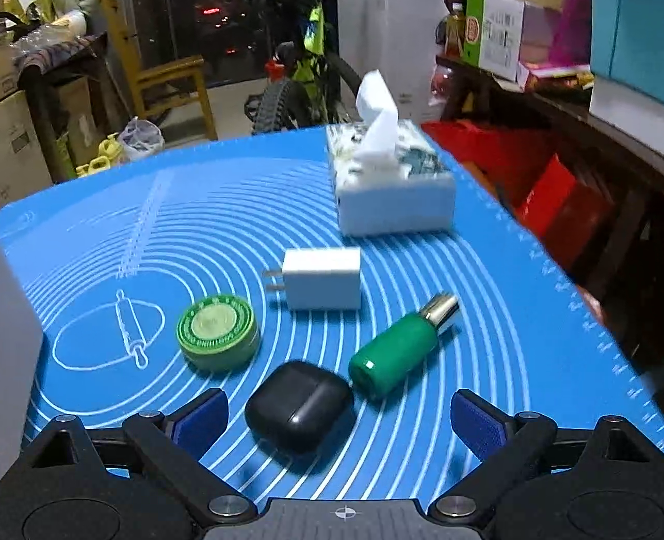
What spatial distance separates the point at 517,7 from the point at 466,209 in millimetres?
712

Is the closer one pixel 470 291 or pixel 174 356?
pixel 174 356

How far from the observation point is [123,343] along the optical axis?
9.28 inches

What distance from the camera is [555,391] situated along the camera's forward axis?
0.19 meters

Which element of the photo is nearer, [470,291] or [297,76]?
[470,291]

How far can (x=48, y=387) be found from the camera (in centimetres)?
20.5

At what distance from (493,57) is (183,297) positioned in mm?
935

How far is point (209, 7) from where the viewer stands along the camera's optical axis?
2.36m

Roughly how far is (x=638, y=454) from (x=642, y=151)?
25.97 inches

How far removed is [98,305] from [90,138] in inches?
58.46

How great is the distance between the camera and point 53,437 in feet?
0.23

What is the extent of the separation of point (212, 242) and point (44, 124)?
1.11 meters

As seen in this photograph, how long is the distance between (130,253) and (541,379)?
0.34 metres

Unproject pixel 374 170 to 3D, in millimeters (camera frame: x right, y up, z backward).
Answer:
(31, 75, -282)

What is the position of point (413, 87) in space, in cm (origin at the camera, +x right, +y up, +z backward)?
(29.2, 68.0, -129.4)

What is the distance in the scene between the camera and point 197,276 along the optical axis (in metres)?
0.28

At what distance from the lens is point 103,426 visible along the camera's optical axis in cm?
18.5

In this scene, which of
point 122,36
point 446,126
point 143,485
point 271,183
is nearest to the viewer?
point 143,485

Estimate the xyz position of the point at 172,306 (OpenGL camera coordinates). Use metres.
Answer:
(-0.115, -0.025, -0.261)

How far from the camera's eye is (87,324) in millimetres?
251

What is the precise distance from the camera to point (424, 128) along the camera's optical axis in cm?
104.1

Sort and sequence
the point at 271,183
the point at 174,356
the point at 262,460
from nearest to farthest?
the point at 262,460 → the point at 174,356 → the point at 271,183

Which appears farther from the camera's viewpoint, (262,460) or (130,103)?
(130,103)
